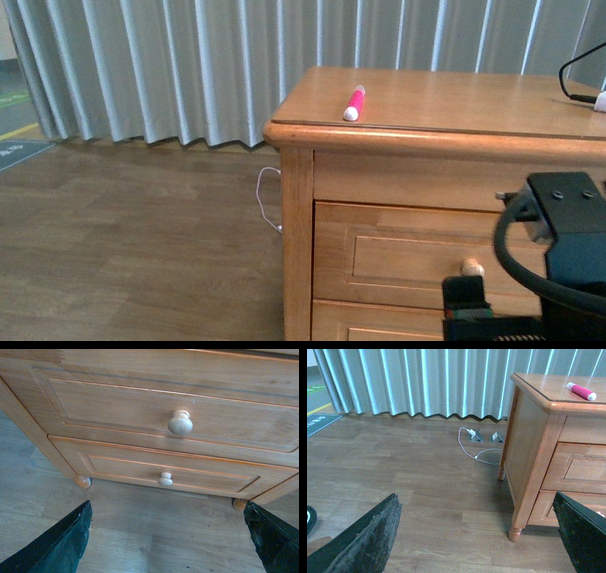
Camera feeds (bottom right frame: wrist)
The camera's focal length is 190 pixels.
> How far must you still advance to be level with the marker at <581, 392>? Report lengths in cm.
35 centimetres
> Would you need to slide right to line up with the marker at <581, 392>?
yes
